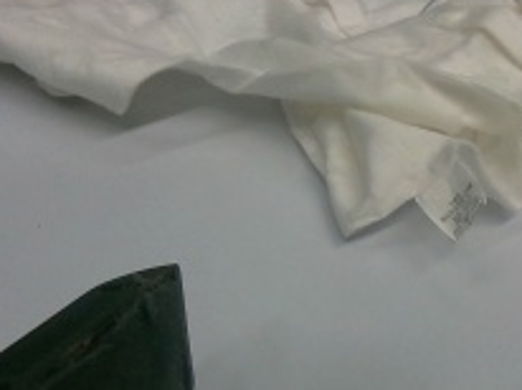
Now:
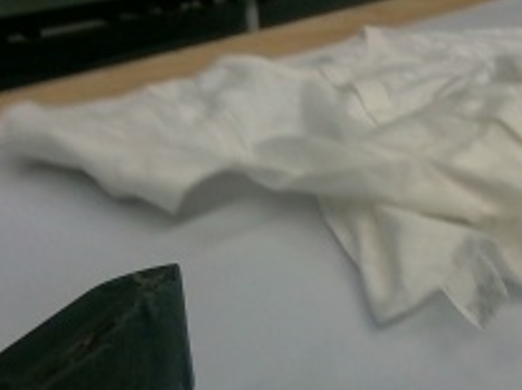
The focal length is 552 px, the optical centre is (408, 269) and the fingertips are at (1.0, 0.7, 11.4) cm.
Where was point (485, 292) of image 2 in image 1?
[462, 201]
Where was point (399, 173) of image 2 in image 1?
[372, 73]
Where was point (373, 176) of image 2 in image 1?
[344, 75]
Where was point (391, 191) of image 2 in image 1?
[363, 93]
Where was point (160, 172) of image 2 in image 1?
[103, 66]
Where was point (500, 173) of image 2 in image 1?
[484, 81]
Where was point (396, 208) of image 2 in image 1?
[368, 113]
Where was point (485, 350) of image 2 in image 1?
[462, 270]
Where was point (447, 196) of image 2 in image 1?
[425, 102]
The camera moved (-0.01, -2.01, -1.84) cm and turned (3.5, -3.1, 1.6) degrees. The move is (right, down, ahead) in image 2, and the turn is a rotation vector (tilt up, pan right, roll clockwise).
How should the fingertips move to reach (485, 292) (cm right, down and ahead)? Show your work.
In image 1: (462, 201)
Lens distortion: small
Without the rotation = (462, 201) rotated by (-3.5, 3.1, -1.6) degrees = (490, 233)
Parallax in y = 233 - 292 = -59 px
Pixels from centre = 233 - 269 = -36 px
Depth = (focal length × move down - pixels from centre × move ahead) / parallax = (552 × (-2.01) - (-36) × (-1.84)) / (-59) = (-1109.52 - 66.24) / (-59) = -1175.76 / (-59) = 19.9 cm
Right of the camera = (x - centre x) × depth / focal length = (485 - 408) × 19.9 / 552 = 2.8 cm
Down from the camera = (y - centre y) × depth / focal length = (292 - 269) × 19.9 / 552 = 0.8 cm
From the fingertips = (right, down, depth) - fingertips = (2.8, 0.8, 19.9) - (1.0, 0.7, 11.4) = (1.8, 0.1, 8.5) cm
If I closed now, would that point be between the fingertips? no
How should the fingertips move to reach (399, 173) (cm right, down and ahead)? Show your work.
In image 1: (372, 73)
Lens distortion: small
Without the rotation = (372, 73) rotated by (-3.5, 3.1, -1.6) degrees = (397, 111)
Parallax in y = 111 - 173 = -62 px
Pixels from centre = 111 - 269 = -158 px
Depth = (focal length × move down - pixels from centre × move ahead) / parallax = (552 × (-2.01) - (-158) × (-1.84)) / (-62) = (-1109.52 - 290.72) / (-62) = -1400.24 / (-62) = 22.6 cm
Right of the camera = (x - centre x) × depth / focal length = (399 - 408) × 22.6 / 552 = -0.4 cm
Down from the camera = (y - centre y) × depth / focal length = (173 - 269) × 22.6 / 552 = -3.9 cm
From the fingertips = (right, down, depth) - fingertips = (-0.4, -3.9, 22.6) - (1.0, 0.7, 11.4) = (-1.4, -4.6, 11.2) cm
If I closed now, would that point be between the fingertips? no
